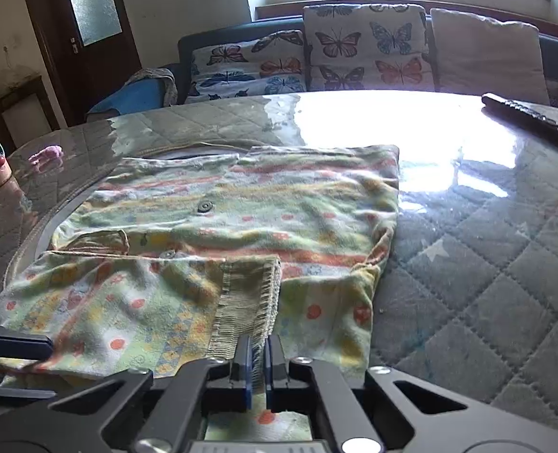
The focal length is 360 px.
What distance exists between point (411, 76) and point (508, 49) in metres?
0.56

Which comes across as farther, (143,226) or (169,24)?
(169,24)

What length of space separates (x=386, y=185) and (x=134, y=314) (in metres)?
0.22

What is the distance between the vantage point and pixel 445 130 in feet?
1.31

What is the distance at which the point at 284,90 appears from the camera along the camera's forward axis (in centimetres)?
159.3

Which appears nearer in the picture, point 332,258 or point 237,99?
point 332,258

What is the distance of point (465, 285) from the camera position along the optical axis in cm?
20.7

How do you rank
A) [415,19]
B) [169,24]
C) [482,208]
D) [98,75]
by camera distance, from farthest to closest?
[98,75], [169,24], [415,19], [482,208]

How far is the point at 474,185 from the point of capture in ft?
0.97

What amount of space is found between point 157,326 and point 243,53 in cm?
179.0

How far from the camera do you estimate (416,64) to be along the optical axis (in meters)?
1.50

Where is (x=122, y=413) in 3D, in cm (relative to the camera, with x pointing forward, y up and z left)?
(6.4, -4.0, 3.4)

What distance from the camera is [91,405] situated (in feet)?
0.23

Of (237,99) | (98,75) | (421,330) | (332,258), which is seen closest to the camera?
(421,330)

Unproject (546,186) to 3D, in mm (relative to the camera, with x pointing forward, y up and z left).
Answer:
(286, 48, -274)

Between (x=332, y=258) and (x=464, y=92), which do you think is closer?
(x=332, y=258)

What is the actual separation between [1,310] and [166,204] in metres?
0.19

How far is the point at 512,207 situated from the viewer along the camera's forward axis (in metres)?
0.27

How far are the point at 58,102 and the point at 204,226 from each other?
283.0cm

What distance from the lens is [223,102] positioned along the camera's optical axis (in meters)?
0.59

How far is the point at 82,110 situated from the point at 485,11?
3091mm

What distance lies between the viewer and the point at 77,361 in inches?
6.55

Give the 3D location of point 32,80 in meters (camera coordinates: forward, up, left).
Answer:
(2.156, 1.232, 1.930)
